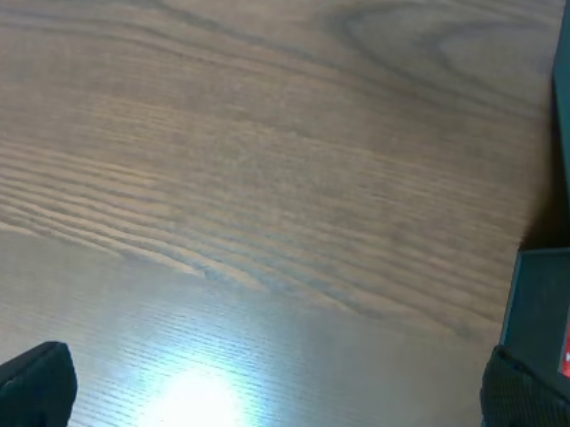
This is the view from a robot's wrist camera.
**Who's closer to the camera, the point at (297, 70) or the point at (496, 375)?**
point at (496, 375)

**Does the point at (378, 354) sit beyond the 20 centimetres mark from the camera? Write 1 for yes and 0 for no.**
1

**distance camera the point at (508, 345)
(Unit: cm) Digits only.**
36.8

